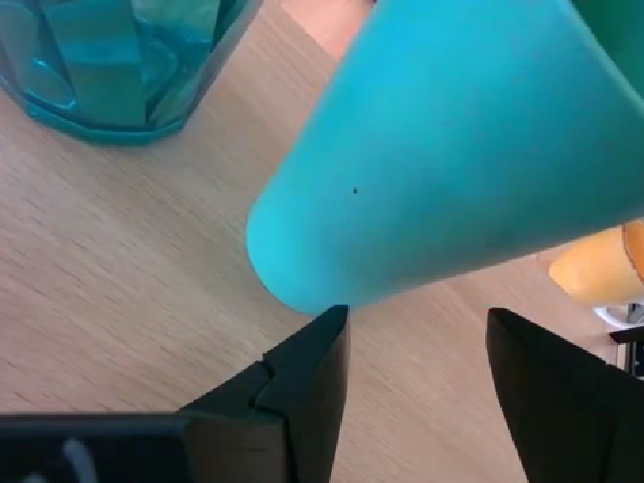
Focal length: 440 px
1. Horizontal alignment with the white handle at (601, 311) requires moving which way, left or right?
right
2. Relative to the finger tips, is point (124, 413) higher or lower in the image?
lower
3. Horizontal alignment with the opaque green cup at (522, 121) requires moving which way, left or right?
right
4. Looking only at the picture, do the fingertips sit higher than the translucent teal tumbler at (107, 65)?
no
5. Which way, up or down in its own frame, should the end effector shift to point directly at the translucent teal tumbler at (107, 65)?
up
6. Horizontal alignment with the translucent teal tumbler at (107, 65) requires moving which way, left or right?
left
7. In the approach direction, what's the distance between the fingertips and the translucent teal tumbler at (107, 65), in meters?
0.029
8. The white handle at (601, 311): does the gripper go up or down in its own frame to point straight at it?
down
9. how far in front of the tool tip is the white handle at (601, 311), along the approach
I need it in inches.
6.2
